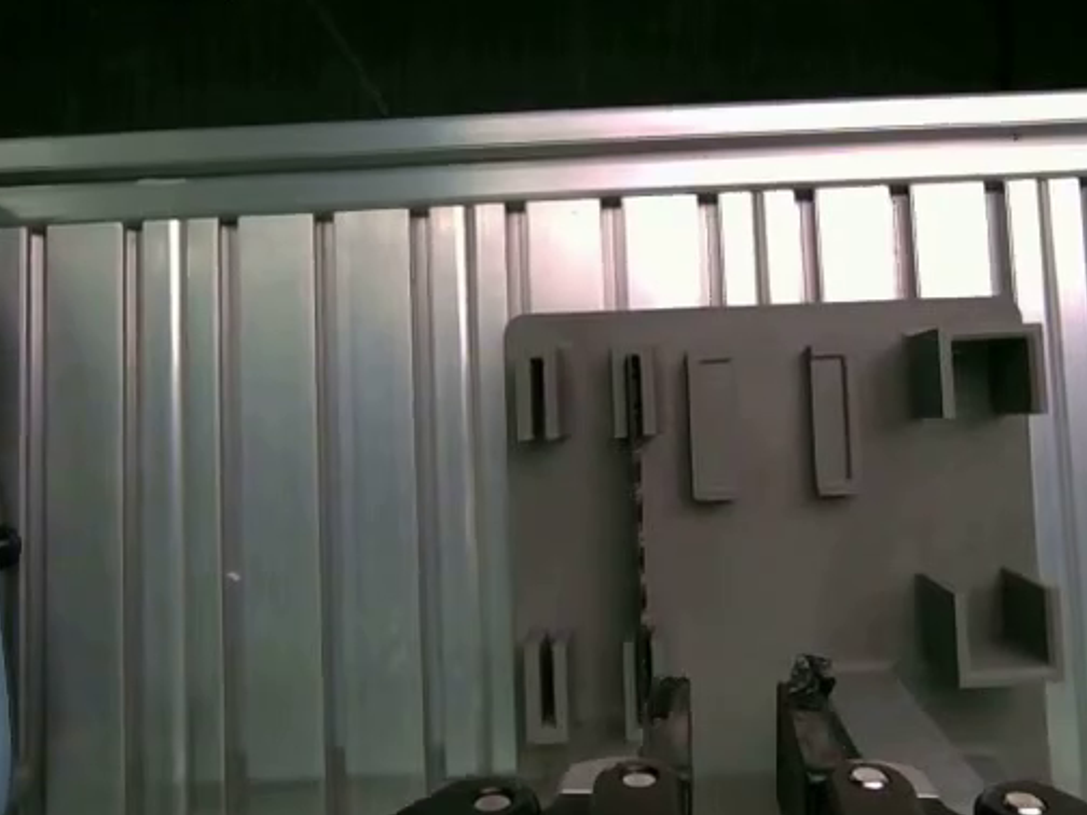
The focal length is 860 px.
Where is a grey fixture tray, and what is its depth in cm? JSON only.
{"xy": [837, 481], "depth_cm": 32.7}
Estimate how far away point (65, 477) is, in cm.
33.9
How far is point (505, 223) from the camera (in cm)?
35.0
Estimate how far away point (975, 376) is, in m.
0.34
